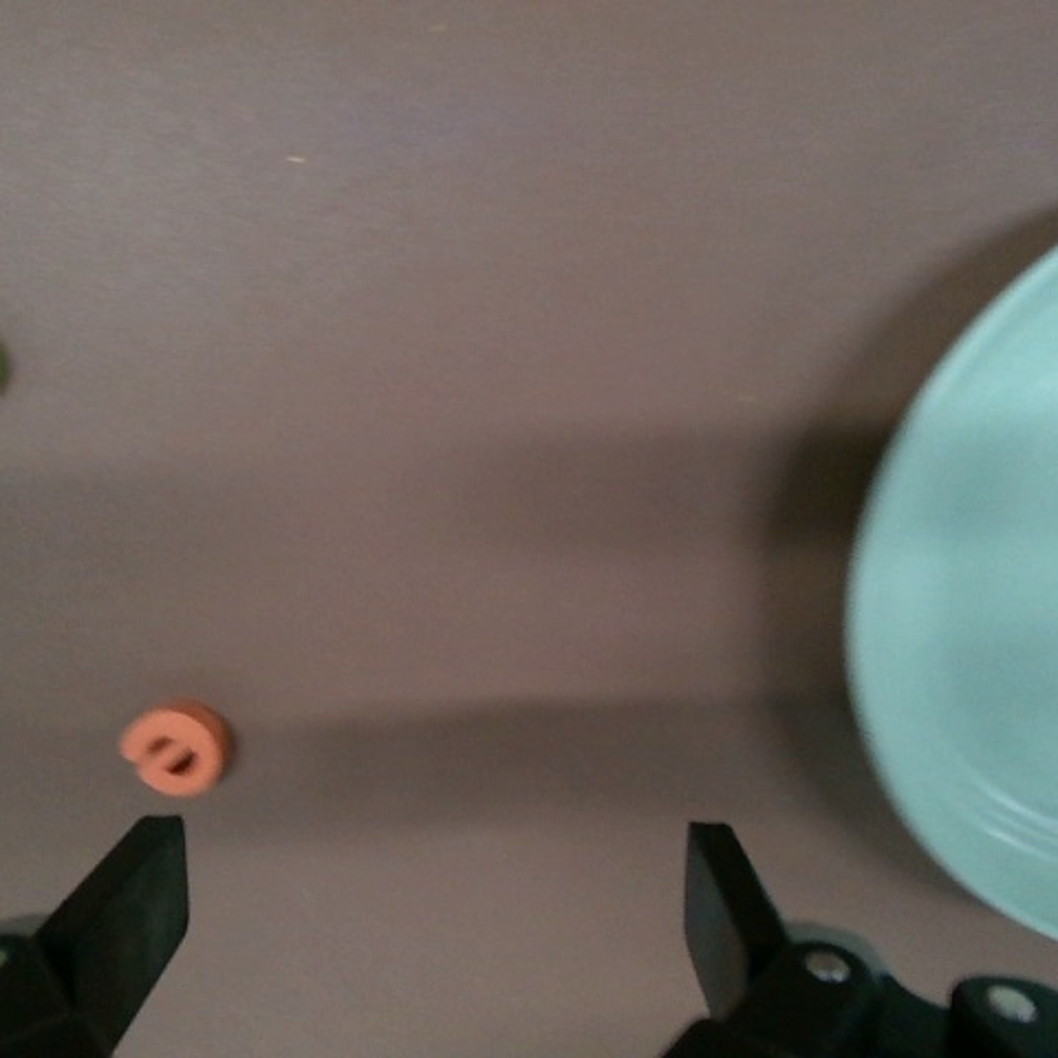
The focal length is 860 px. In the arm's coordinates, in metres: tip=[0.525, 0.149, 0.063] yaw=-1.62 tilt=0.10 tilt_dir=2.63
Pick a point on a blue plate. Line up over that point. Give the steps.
Blue plate: pixel (1026, 607)
Spot straight below the gripper: (468, 699)
Gap right in the picture ≈ 0.141 m
Gap up in the picture ≈ 0.028 m
Picture right, in the arm's axes = (cos(yaw), sin(yaw)) = (cos(-1.62), sin(-1.62)) = (-0.049, -0.999)
Picture up, in the arm's axes = (-sin(yaw), cos(yaw)) = (0.999, -0.049)
Move = gap right × picture right + gap up × picture up = 0.141 × (-0.049, -0.999) + 0.028 × (0.999, -0.049) = (0.021, -0.142) m
Goal = tip + move = (0.525, 0.149) + (0.021, -0.142) = (0.546, 0.007) m
Length of the move = √(0.021² + (-0.142)²) = 0.144 m
Lined up before the move (within 0.02 m)? 0.144 ≥ 0.02, so no
